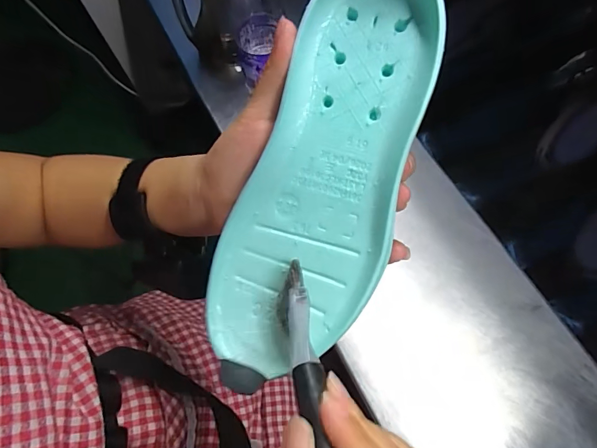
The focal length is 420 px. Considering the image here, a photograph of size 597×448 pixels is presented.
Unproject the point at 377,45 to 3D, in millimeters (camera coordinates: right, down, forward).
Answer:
(40, -91, 210)

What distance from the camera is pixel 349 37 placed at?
21.2 cm

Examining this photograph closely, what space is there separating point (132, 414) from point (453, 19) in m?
0.736

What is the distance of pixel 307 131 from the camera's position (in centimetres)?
21.9

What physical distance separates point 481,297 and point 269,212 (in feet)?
1.186

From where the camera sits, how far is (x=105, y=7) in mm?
1055

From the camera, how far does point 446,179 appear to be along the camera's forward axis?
1.779 ft

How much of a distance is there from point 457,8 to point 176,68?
0.848m

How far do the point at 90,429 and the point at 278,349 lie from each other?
15.5 cm

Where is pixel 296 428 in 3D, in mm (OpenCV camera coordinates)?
(-1, 84, 176)

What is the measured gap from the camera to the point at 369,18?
209mm

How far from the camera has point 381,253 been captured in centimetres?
22.1

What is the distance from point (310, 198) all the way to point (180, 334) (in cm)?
28.1

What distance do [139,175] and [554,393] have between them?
472 mm

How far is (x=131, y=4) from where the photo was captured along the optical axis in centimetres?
110.2

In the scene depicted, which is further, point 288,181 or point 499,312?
point 499,312

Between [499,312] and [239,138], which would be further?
[499,312]

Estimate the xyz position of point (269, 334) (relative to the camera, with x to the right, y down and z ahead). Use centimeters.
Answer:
(-1.7, 6.1, 23.7)

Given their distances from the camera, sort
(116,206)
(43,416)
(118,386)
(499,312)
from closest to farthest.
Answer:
(43,416)
(116,206)
(118,386)
(499,312)

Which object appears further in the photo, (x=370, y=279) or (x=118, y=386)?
(x=118, y=386)

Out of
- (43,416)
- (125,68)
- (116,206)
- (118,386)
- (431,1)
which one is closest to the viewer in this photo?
(431,1)

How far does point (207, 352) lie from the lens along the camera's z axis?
1.402ft

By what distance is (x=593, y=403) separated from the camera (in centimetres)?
45.9
